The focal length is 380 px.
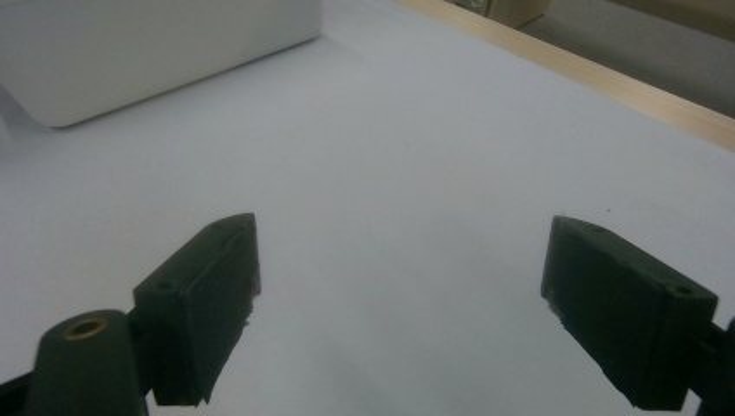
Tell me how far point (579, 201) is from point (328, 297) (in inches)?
7.10

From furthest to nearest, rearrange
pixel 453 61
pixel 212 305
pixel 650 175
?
pixel 453 61 → pixel 650 175 → pixel 212 305

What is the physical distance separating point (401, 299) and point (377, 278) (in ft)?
0.060

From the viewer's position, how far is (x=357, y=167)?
271 millimetres

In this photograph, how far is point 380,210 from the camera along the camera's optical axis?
24.6cm

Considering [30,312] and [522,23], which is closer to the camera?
[30,312]

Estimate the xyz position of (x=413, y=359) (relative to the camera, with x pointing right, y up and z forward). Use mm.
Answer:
(23, -75, 186)

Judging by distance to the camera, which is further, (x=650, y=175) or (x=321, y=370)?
(x=650, y=175)

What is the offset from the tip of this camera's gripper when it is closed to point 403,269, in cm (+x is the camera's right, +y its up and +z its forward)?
(1.2, -2.9, 10.6)

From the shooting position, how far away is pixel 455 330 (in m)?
0.196

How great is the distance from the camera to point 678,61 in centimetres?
172.9

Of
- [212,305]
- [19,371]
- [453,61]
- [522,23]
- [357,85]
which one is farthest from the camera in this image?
[522,23]

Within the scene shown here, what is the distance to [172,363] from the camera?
0.213ft

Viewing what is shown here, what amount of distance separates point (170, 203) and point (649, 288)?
0.252m

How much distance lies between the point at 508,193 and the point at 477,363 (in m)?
0.121

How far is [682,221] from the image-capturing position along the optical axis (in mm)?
245

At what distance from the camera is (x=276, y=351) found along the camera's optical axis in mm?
186

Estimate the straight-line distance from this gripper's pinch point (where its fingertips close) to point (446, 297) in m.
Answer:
0.110

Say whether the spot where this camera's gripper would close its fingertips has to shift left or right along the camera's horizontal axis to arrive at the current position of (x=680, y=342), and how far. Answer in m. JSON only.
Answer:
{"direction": "right", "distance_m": 0.046}

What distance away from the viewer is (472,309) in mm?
203

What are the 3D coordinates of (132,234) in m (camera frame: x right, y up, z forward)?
(-0.142, -0.016, 0.228)

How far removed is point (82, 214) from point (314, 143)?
15.8 centimetres

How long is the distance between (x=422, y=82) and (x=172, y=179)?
0.737 ft

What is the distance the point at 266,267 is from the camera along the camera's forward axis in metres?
0.216

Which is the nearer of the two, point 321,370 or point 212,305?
point 212,305

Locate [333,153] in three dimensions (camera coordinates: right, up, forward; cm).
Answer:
(-2.5, 4.0, 28.0)

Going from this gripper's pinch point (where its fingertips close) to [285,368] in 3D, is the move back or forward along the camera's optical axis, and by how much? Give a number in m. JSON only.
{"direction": "forward", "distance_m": 0.068}
